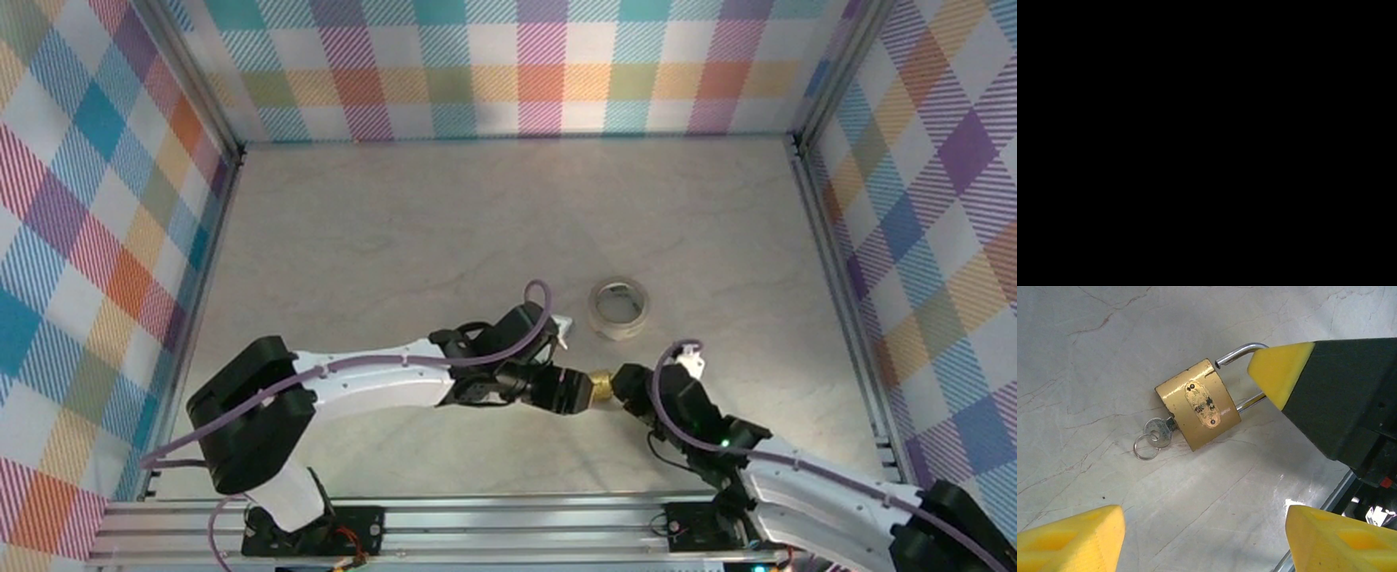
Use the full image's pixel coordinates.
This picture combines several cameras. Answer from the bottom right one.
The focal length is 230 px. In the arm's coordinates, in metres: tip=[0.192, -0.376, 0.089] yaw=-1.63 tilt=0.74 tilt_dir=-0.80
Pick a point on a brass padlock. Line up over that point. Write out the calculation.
Brass padlock: pixel (1198, 405)
Where the gripper would land: (1149, 490)
Gap right in the picture ~ 0.022 m
Gap up in the picture ~ 0.053 m
Picture right, in the arm's axes = (cos(yaw), sin(yaw)) = (cos(-1.63), sin(-1.63)) = (-0.059, -0.998)
Picture up, in the arm's axes = (-sin(yaw), cos(yaw)) = (0.998, -0.059)
Move = gap right * picture right + gap up * picture up = 0.022 * (-0.059, -0.998) + 0.053 * (0.998, -0.059) = (0.052, -0.025) m
New position = tip + move = (0.192, -0.376) + (0.052, -0.025) = (0.244, -0.401) m
Length of the move = sqrt(0.052**2 + (-0.025)**2) = 0.058 m
Lined up to begin with (within 0.02 m)? 0.058 >= 0.02, so no
